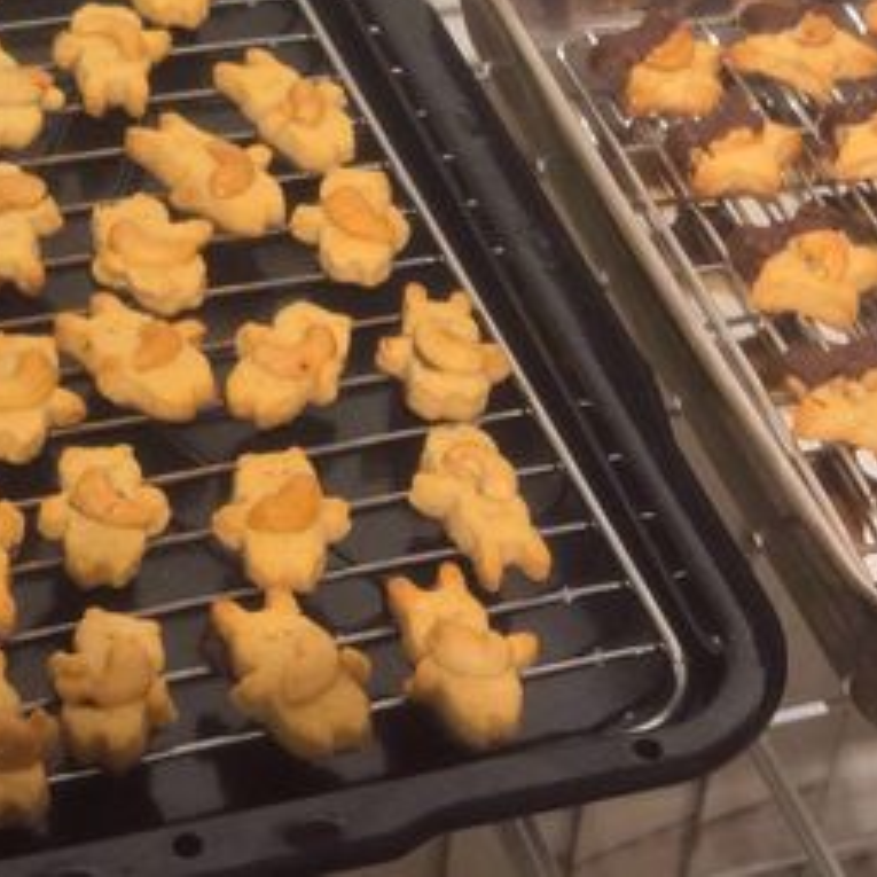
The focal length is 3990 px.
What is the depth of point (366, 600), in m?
1.01
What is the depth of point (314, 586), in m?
1.01
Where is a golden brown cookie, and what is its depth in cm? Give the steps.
Position in the image: (462, 658)
Edges: (407, 579), (507, 741)
Span in the image = sqrt((507 - 407)^2 + (741 - 579)^2) = 190 px
Physical span: about 4.6 cm
Depth = focal length * physical span / span in the image = 3990 * 4.6 / 190 = 96.6 cm
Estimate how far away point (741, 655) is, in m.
0.98
